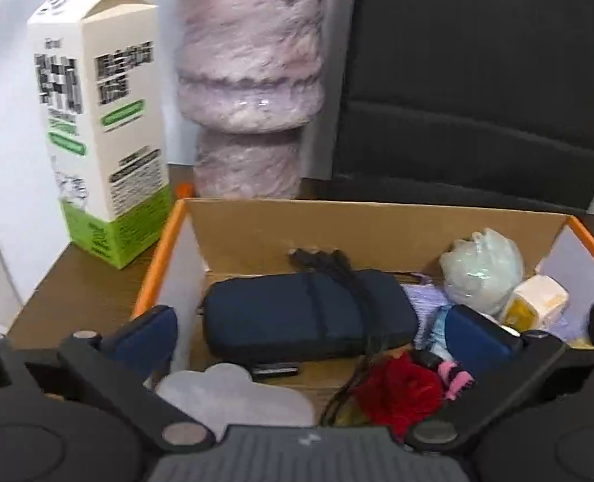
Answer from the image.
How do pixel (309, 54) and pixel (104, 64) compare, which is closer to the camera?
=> Pixel (104, 64)
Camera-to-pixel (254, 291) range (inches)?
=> Roughly 10.9 inches
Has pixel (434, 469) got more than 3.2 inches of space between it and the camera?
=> No
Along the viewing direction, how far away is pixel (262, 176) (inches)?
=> Roughly 14.6 inches
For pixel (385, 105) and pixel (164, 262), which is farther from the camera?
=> Pixel (385, 105)
